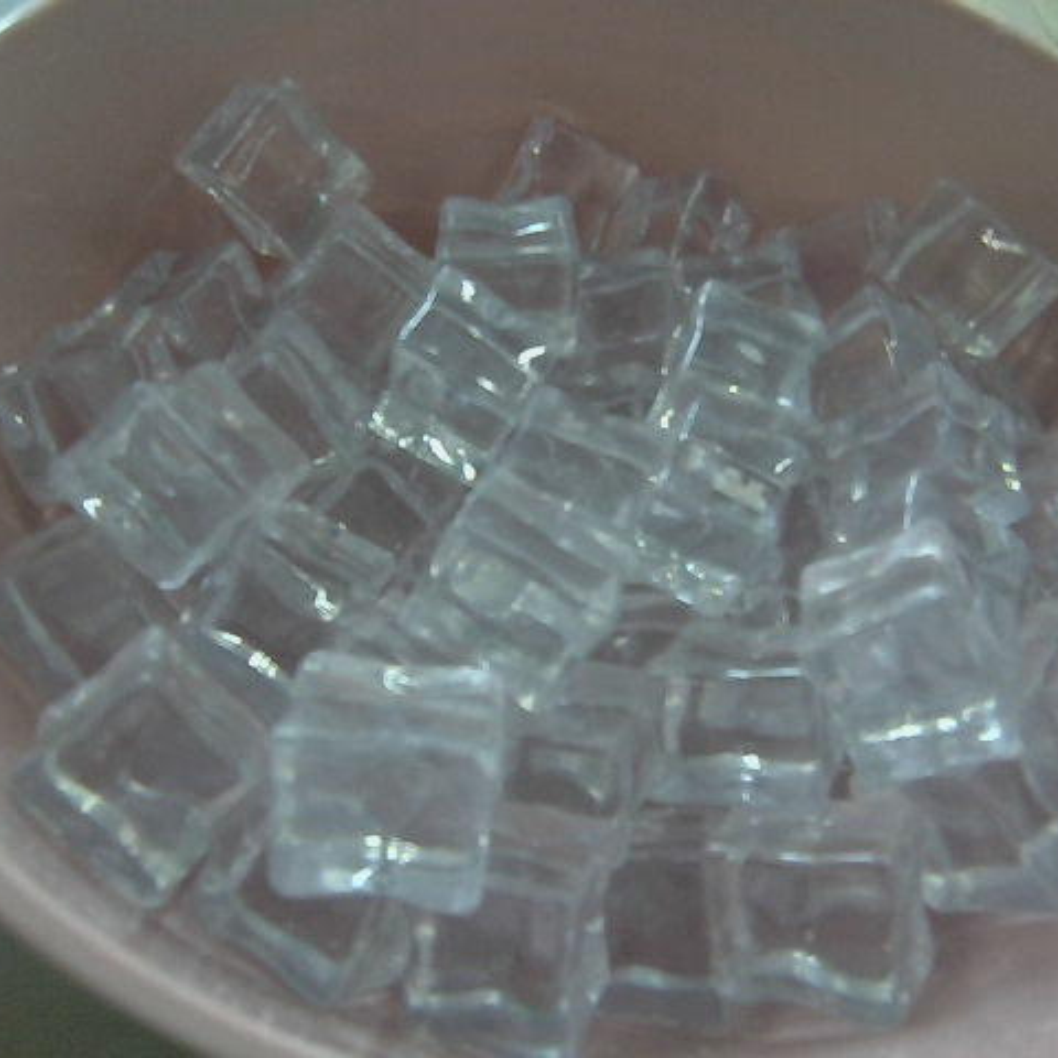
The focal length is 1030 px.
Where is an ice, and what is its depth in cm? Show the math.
Pixel: (261, 155)
Edge pixels: (225, 212), (322, 119)
Span in the image = √((322 − 225)² + (212 − 119)²) = 134 px
True span ≈ 2.4 cm
Depth = focal length × true span / span in the image = 1030 × 2.4 / 134 = 18.4 cm
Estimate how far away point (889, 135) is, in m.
0.189
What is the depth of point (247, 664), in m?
0.143
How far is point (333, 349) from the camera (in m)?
0.170
